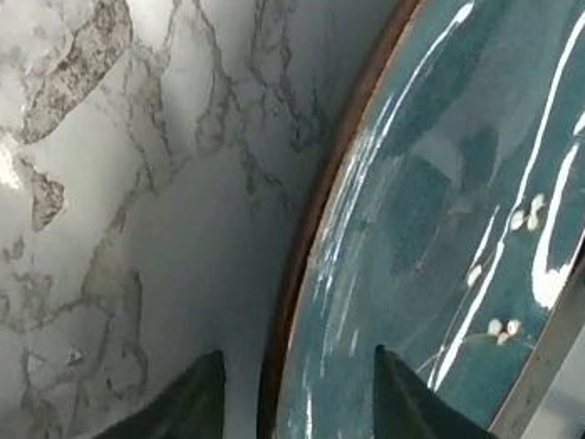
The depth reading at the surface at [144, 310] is 13 centimetres.
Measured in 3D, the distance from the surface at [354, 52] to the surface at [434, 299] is 10 centimetres.
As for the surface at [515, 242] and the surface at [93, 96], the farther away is the surface at [515, 242].
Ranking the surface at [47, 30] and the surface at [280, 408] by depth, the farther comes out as the surface at [280, 408].
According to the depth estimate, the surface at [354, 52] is 16 centimetres from the camera.
